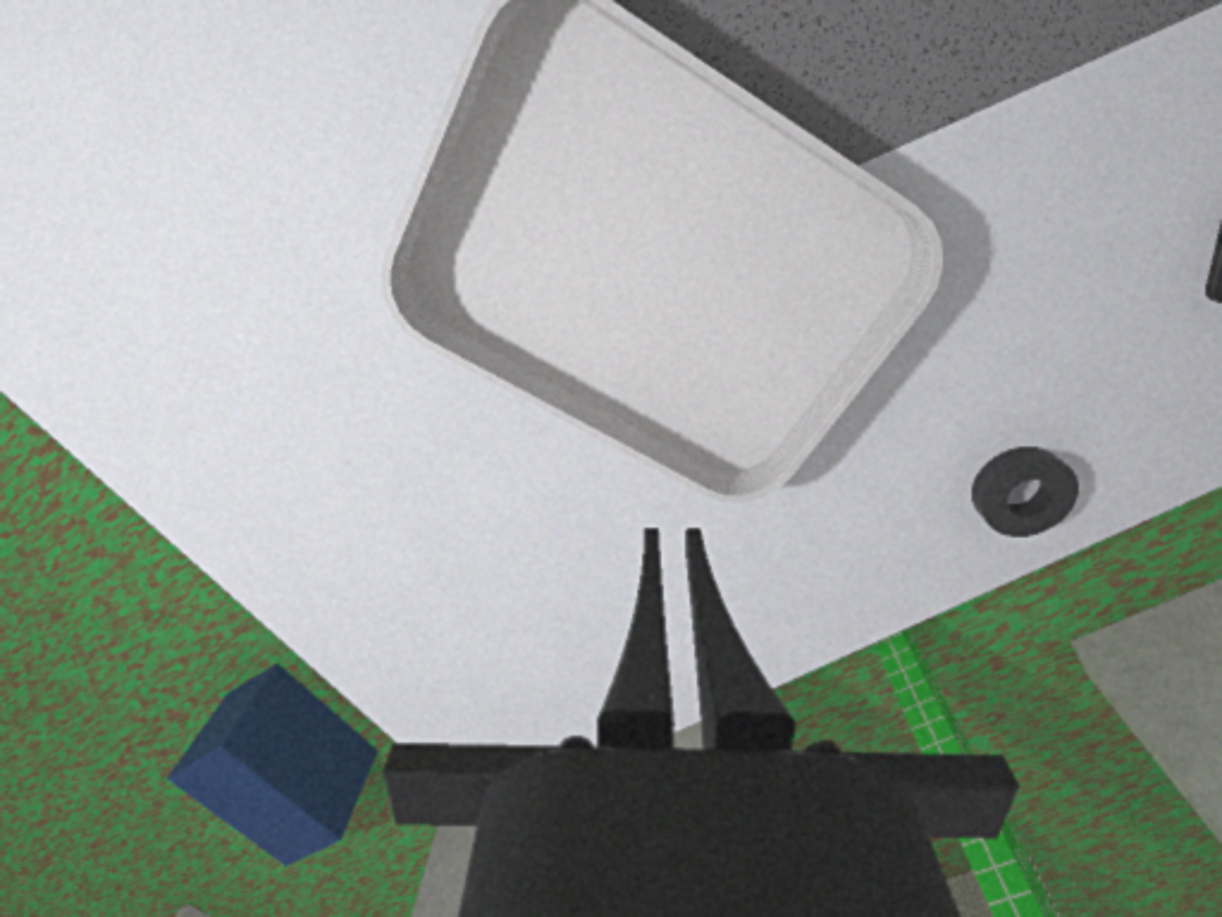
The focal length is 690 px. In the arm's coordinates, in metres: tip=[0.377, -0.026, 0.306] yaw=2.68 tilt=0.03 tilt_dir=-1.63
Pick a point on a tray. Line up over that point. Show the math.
Tray: pixel (650, 249)
Where the gripper would land: (653, 261)
Error right in the picture ≈ -0.002 m
Error up in the picture ≈ 0.008 m
Picture right, in the arm's axes = (cos(yaw), sin(yaw)) = (cos(2.68), sin(2.68)) = (-0.895, 0.445)
Picture up, in the arm's axes = (-sin(yaw), cos(yaw)) = (-0.445, -0.895)
Move = error right * picture right + error up * picture up = -0.002 * (-0.895, 0.445) + 0.008 * (-0.445, -0.895) = (-0.002, -0.008) m
Target = tip + move = (0.377, -0.026) + (-0.002, -0.008) = (0.375, -0.034) m
Distance to move = sqrt((-0.002)^2 + (-0.008)^2) = 0.008 m
Lined up before moving (within 0.02 m)? 0.008 < 0.02, so yes
